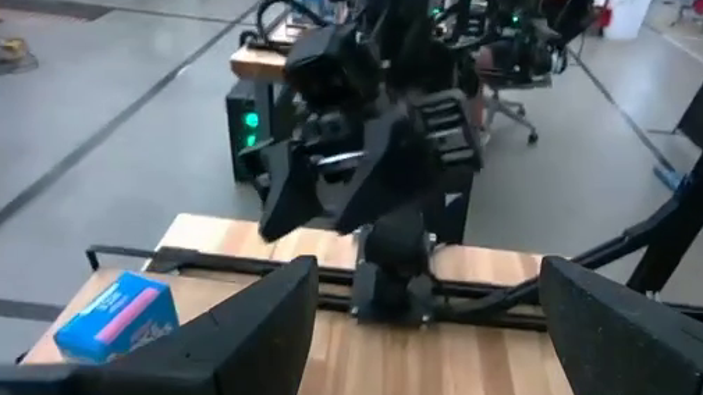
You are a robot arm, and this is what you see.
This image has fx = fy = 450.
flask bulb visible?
No
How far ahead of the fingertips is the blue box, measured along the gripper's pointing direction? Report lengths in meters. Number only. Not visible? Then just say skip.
0.179
